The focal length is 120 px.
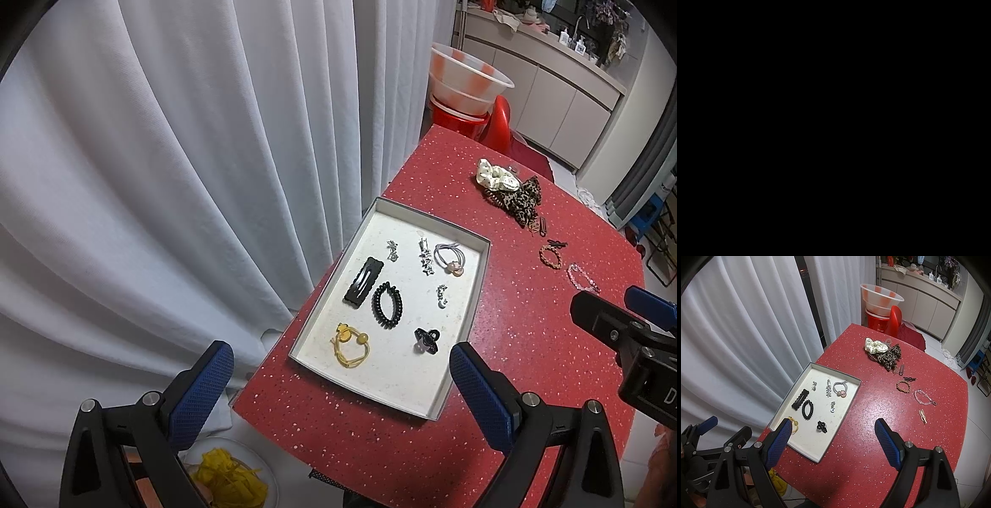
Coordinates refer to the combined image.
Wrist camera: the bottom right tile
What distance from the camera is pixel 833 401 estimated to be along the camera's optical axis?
15.46 inches

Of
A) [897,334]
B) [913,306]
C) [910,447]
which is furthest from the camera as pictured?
[913,306]

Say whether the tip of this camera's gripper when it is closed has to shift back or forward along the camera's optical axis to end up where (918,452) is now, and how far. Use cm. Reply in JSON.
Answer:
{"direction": "back", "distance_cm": 6.7}

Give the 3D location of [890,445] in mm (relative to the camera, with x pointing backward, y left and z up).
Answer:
(-81, -47, -46)

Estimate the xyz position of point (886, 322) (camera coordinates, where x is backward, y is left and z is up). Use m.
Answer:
(-1.050, -0.579, 0.706)

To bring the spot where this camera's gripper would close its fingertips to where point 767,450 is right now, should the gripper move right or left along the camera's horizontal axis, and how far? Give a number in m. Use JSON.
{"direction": "left", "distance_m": 0.049}

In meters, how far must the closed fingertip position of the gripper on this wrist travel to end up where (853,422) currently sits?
0.244

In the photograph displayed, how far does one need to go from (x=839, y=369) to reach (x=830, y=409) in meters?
0.160

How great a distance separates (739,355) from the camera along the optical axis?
0.349 meters

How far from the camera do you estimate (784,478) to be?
28.7cm

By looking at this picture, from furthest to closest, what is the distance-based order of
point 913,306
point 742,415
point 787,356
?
1. point 913,306
2. point 787,356
3. point 742,415

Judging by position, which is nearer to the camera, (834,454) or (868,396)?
(834,454)

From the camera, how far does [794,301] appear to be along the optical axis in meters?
0.402

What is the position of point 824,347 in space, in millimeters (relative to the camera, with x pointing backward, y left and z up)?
(-874, 62, 316)

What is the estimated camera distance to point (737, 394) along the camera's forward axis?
43.2cm

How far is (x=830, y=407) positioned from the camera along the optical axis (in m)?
0.386

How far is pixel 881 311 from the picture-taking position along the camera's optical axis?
90.3cm

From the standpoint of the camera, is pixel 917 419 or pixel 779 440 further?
pixel 917 419

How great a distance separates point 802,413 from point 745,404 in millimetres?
343

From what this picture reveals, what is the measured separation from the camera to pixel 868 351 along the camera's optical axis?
45.3cm

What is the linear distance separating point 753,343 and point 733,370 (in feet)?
0.454

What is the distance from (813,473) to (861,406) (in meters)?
0.266

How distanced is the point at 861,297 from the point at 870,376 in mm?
1013

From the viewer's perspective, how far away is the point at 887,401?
0.368 meters

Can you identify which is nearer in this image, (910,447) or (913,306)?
(910,447)

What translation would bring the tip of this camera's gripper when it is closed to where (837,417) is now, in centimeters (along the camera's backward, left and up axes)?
(-23.8, -1.4, -5.5)

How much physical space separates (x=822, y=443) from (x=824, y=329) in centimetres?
69.5
